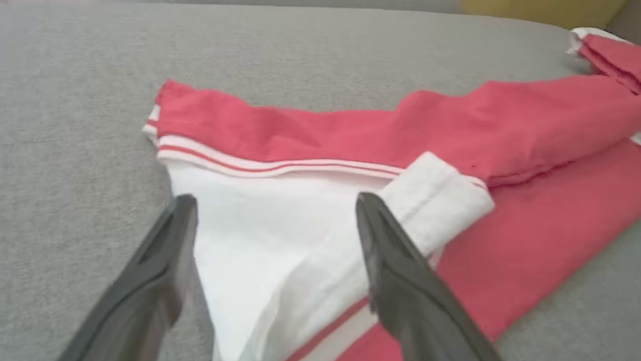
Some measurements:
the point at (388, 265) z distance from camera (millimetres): 83
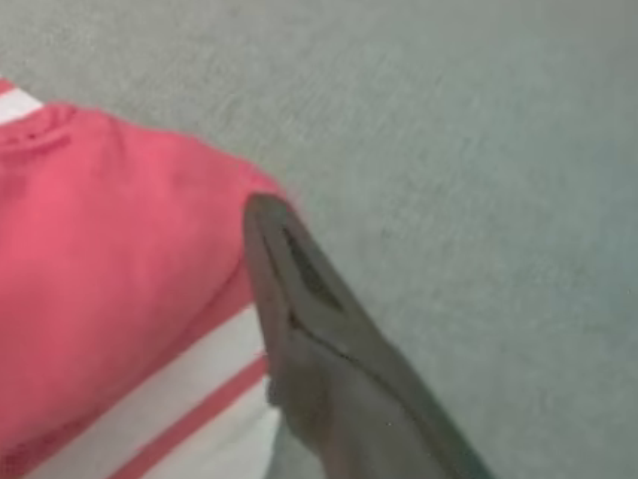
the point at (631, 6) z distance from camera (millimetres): 329
